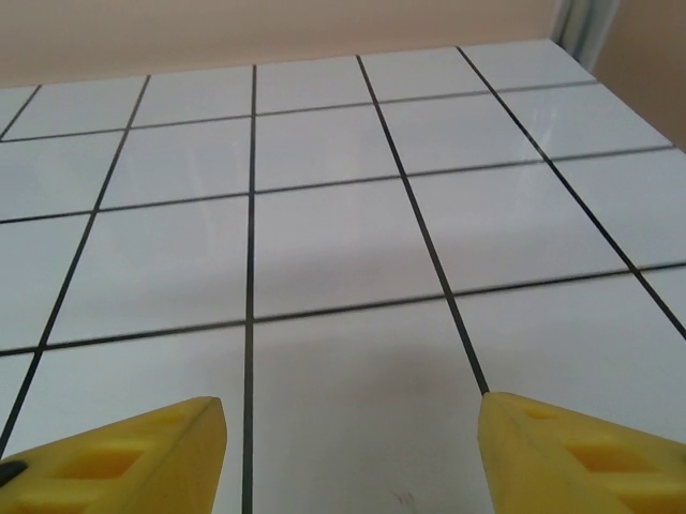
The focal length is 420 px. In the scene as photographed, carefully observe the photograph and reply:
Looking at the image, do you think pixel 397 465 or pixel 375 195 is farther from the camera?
pixel 375 195

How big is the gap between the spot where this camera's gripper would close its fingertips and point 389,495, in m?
0.080

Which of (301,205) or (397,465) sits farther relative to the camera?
(301,205)

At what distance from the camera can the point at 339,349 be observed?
0.639 feet

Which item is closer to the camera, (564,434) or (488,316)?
(564,434)

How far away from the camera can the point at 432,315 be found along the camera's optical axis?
0.205 meters

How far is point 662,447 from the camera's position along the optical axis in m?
0.065

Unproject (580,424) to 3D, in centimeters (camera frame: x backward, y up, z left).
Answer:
(-7.3, -2.8, -4.1)

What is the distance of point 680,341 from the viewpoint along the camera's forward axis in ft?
0.625

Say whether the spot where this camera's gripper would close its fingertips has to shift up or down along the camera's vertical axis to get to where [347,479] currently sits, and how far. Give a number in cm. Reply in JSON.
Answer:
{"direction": "down", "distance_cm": 4.7}

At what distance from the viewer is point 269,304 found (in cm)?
21.4

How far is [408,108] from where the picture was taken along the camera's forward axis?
1.109 feet

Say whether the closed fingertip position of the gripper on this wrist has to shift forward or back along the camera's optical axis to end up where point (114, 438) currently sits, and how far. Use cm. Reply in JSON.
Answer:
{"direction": "back", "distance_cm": 2.1}

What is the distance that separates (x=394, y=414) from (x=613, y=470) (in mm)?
111

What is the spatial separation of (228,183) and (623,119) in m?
0.296

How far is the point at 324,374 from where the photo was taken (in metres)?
0.187

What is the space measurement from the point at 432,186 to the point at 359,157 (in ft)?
0.187

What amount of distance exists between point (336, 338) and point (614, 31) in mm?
431

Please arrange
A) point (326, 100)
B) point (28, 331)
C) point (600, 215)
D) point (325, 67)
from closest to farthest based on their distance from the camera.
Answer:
1. point (28, 331)
2. point (600, 215)
3. point (326, 100)
4. point (325, 67)

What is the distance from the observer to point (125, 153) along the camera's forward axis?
0.310 m

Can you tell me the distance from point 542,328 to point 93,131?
1.149ft

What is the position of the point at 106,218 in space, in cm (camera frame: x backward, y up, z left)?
(-26.2, 2.7, 14.7)

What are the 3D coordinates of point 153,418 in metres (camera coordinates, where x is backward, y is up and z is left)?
(-0.079, -0.030, 0.036)

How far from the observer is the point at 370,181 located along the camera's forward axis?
277 mm

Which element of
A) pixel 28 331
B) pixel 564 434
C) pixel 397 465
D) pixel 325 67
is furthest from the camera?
pixel 325 67

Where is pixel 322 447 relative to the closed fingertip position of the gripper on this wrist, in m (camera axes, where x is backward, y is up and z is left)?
(-0.073, -0.039, 0.010)

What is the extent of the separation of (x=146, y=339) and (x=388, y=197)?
0.521ft
